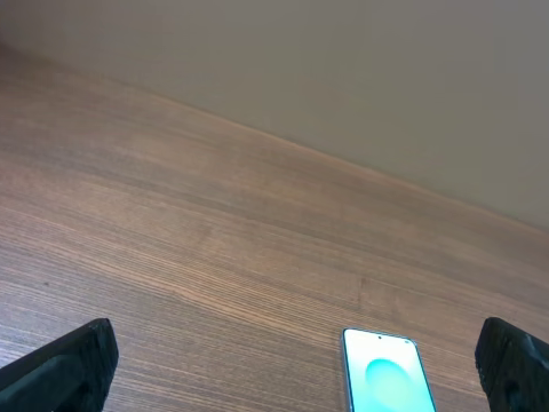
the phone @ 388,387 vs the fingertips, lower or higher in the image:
lower
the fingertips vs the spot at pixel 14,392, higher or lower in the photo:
higher
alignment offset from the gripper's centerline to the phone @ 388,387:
right 6.8 cm / down 17.6 cm
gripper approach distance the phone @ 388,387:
12.2 cm
